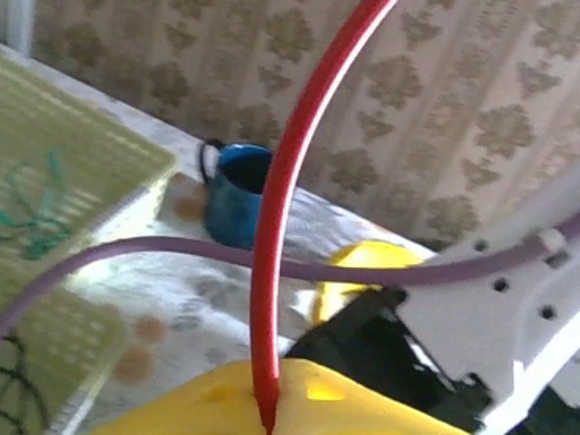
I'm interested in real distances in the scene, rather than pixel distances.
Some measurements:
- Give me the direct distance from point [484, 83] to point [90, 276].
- 18.7 inches.
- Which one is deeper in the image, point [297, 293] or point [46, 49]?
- Point [46, 49].
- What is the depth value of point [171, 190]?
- 27.8 inches.
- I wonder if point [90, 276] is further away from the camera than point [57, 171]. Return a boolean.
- False
